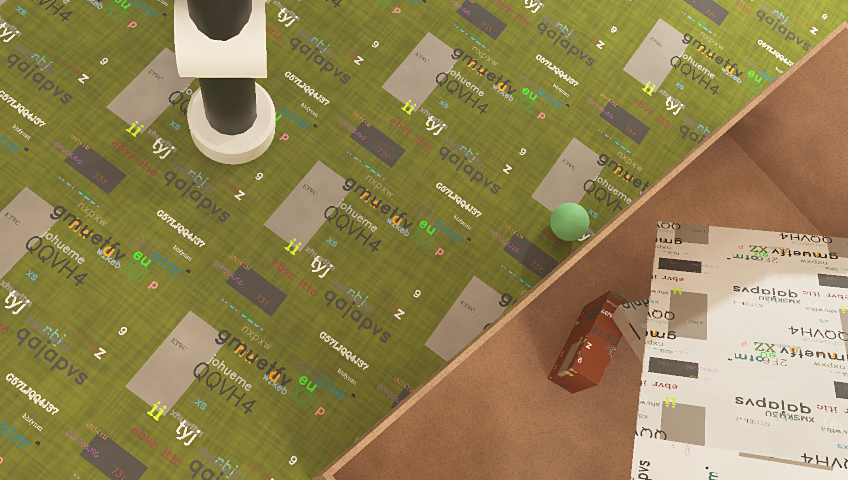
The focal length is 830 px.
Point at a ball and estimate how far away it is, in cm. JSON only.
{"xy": [569, 221], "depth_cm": 83.9}
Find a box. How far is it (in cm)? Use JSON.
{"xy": [589, 345], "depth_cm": 76.5}
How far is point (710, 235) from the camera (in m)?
0.790
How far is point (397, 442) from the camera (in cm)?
78.0
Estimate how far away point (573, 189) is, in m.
0.893
